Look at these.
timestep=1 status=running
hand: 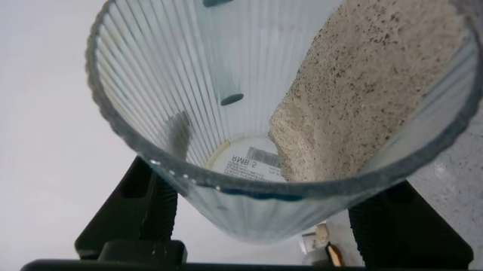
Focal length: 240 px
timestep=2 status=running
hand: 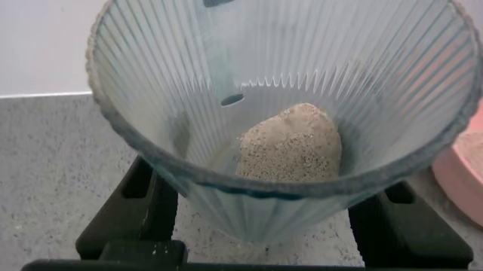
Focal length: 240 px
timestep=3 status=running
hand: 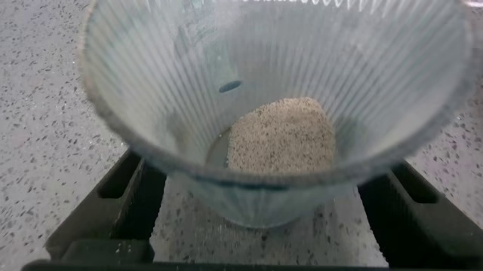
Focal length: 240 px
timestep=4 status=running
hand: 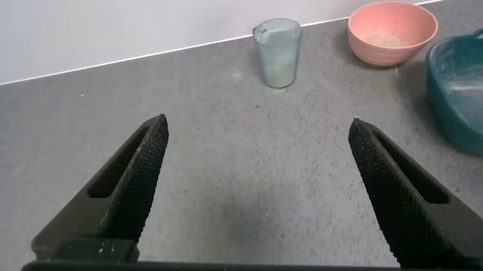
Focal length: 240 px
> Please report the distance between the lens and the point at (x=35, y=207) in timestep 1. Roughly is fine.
Measured from the camera, the point at (x=35, y=207) in timestep 1 is 62 centimeters away.
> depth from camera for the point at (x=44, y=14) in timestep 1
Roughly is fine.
The distance from the camera to the point at (x=44, y=14) in timestep 1 comes out to 43 centimeters.
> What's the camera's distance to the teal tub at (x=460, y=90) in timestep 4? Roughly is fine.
The image puts the teal tub at (x=460, y=90) in timestep 4 at a depth of 41 centimeters.
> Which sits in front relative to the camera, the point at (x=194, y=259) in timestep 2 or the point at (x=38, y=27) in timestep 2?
In the depth comparison of the point at (x=194, y=259) in timestep 2 and the point at (x=38, y=27) in timestep 2, the closer one is the point at (x=194, y=259) in timestep 2.
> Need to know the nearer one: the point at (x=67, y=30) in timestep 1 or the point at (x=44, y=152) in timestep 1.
Measured from the camera, the closer of the point at (x=67, y=30) in timestep 1 and the point at (x=44, y=152) in timestep 1 is the point at (x=67, y=30) in timestep 1.
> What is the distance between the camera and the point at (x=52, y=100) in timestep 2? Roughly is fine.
The image puts the point at (x=52, y=100) in timestep 2 at a depth of 36 centimeters.
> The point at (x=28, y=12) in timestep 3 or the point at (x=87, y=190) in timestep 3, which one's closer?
The nearer to the camera, of the point at (x=87, y=190) in timestep 3 and the point at (x=28, y=12) in timestep 3, is the point at (x=87, y=190) in timestep 3.
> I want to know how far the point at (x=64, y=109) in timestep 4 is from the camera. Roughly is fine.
From where the picture was taken, the point at (x=64, y=109) in timestep 4 is about 58 centimeters away.
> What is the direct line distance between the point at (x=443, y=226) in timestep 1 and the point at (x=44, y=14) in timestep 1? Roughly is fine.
The segment joining the point at (x=443, y=226) in timestep 1 and the point at (x=44, y=14) in timestep 1 has a length of 59 centimeters.
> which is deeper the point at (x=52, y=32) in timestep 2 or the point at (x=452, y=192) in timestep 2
Of the point at (x=52, y=32) in timestep 2 and the point at (x=452, y=192) in timestep 2, the camera is farther from the point at (x=52, y=32) in timestep 2.
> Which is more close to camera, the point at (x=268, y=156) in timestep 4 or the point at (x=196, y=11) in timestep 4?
The point at (x=268, y=156) in timestep 4 and the point at (x=196, y=11) in timestep 4 differ in depth, and the closer of them is the point at (x=268, y=156) in timestep 4.
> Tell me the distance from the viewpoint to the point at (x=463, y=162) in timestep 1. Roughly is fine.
Seen from the camera, the point at (x=463, y=162) in timestep 1 lies at a depth of 24 centimeters.
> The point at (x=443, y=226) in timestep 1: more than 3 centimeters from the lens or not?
Yes
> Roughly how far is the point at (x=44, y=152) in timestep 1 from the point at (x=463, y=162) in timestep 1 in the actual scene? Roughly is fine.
A string stretched from the point at (x=44, y=152) in timestep 1 to the point at (x=463, y=162) in timestep 1 would measure 74 centimeters.
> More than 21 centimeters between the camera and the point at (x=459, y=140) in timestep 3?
No
